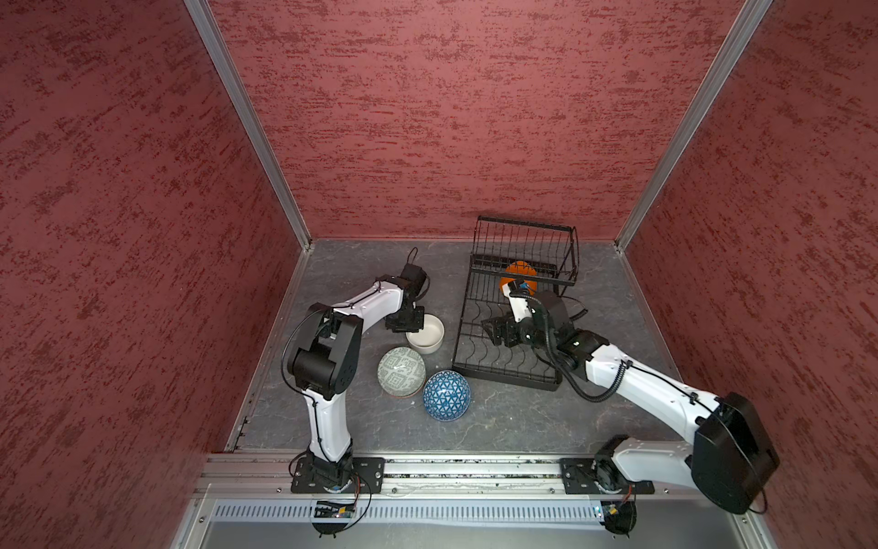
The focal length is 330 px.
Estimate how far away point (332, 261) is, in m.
1.18
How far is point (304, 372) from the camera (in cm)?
51.9
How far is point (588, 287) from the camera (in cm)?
111.4
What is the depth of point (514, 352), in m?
0.95
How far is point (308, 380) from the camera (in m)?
0.53
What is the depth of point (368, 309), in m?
0.59
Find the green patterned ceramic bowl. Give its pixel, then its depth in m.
(402, 371), 0.870 m
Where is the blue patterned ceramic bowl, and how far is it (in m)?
(447, 395), 0.845 m
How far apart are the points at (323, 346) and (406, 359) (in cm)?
36.1
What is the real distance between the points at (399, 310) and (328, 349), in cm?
21.0
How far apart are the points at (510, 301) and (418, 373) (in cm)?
31.5
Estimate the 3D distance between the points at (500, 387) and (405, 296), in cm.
38.3
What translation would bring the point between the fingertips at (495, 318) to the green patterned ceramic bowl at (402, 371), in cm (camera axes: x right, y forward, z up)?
-23.8, 3.3, -14.4
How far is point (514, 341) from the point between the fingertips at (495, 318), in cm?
10.5
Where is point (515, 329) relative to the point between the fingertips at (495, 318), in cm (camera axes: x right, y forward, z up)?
3.2, -10.0, -0.9
